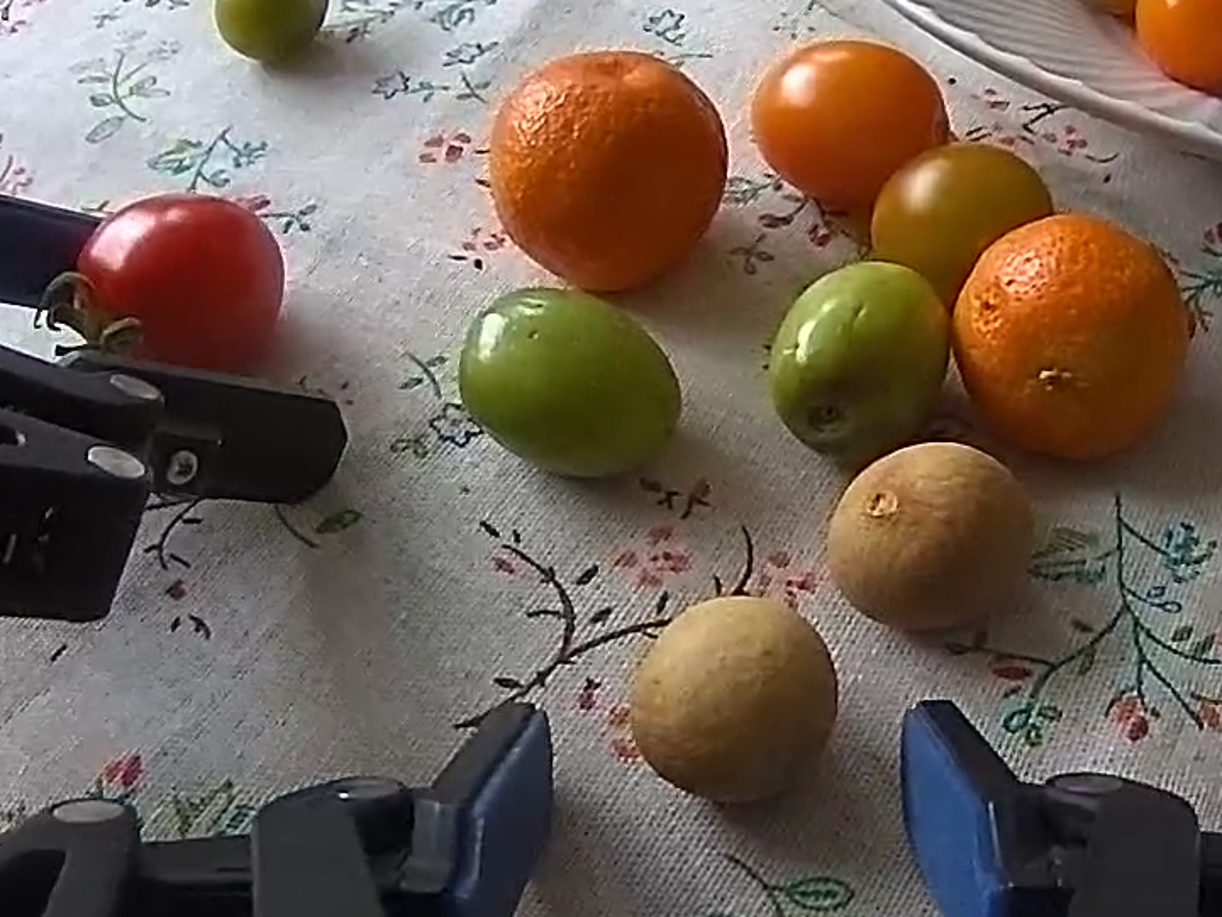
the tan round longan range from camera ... 15.2 centimetres
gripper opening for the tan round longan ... 2.7 centimetres
